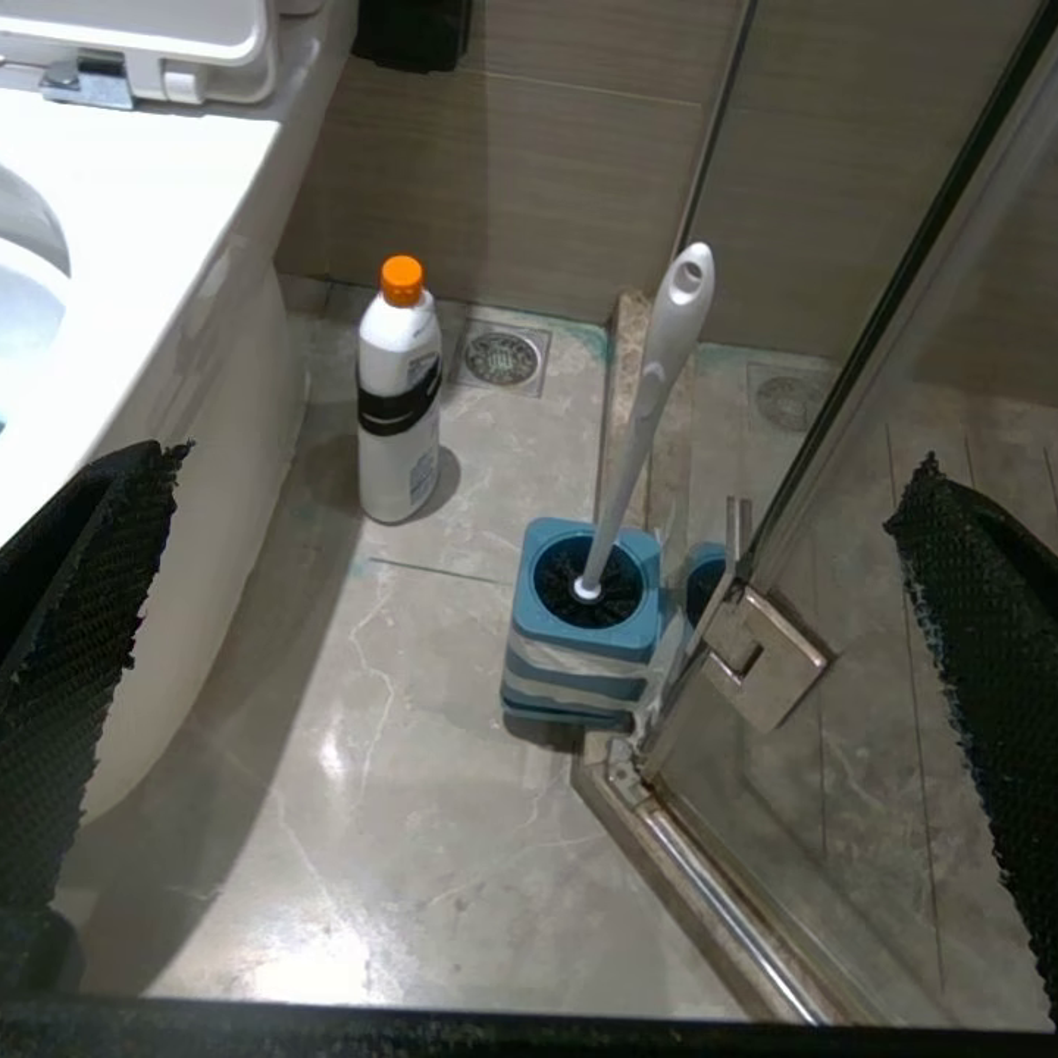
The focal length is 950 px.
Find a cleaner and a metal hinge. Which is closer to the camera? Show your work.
Cleaner: at (397, 398), depth: about 76.4 cm
Metal hinge: at (766, 663), depth: about 48.2 cm
Depths: 48.2 < 76.4
Answer: metal hinge
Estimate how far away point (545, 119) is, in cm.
88.1
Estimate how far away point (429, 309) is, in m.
0.73
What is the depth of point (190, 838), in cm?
71.6
